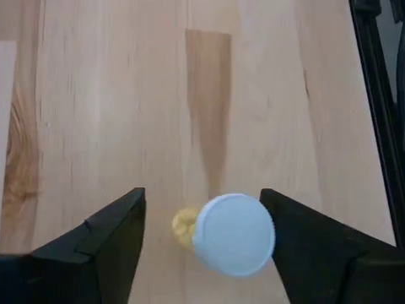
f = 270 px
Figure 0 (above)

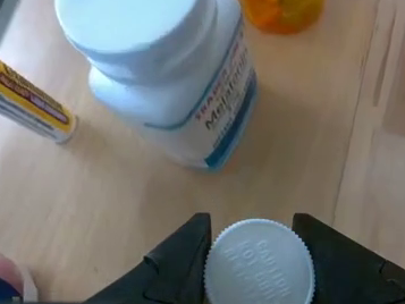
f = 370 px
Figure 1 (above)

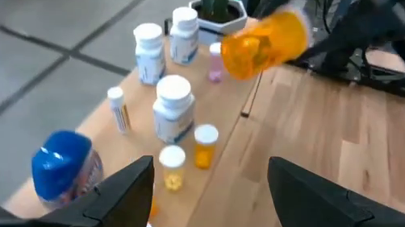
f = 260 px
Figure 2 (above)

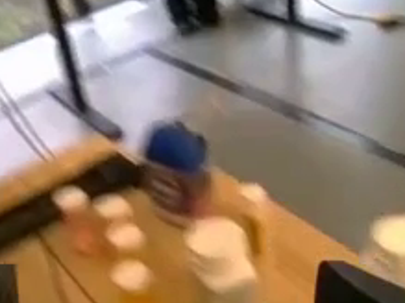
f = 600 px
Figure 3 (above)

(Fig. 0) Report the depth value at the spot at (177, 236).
It's about 14.5 centimetres away.
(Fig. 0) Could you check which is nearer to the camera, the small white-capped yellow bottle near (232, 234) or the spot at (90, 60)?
Pretty sure it's the small white-capped yellow bottle near (232, 234).
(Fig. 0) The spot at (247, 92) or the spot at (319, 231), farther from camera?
The spot at (247, 92), I'd say.
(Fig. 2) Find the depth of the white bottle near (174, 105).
Around 29.1 centimetres.
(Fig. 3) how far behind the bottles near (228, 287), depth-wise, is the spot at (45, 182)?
The spot at (45, 182) is 51.3 centimetres farther back.
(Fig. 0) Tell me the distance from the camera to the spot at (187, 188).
Roughly 15.2 centimetres.
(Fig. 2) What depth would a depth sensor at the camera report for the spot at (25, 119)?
Depth: 157.1 centimetres.
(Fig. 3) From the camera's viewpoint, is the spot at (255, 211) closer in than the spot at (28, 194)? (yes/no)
Yes
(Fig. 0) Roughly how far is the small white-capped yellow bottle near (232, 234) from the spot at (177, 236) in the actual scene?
6.6 centimetres
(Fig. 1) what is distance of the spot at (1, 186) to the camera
Depth: 18.4 centimetres.
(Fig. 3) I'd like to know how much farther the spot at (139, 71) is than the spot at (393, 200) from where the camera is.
Something like 117.2 centimetres.
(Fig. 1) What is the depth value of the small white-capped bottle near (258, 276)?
It's 8.2 centimetres away.
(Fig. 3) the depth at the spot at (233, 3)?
Close to 387.1 centimetres.
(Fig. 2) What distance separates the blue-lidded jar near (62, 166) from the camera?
22.1 centimetres.
